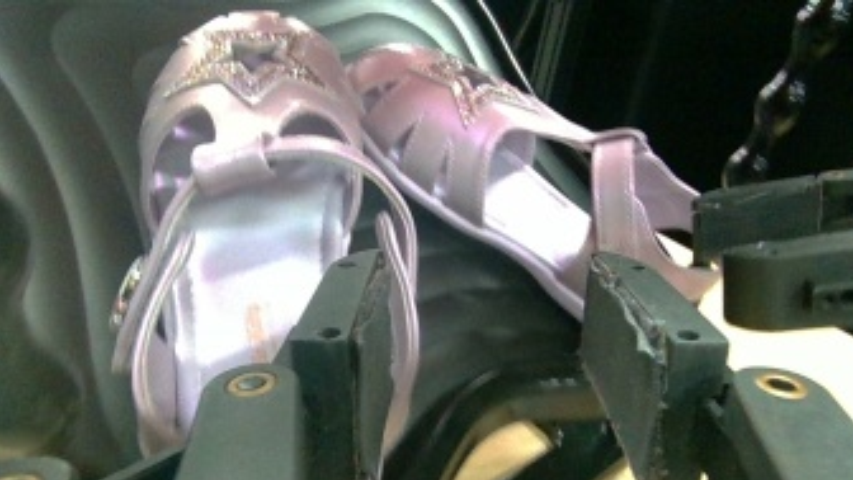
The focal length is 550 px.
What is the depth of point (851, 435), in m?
0.063
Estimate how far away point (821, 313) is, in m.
0.142
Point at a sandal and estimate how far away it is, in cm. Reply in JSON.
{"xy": [453, 125], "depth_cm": 21.4}
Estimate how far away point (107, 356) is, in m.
0.156
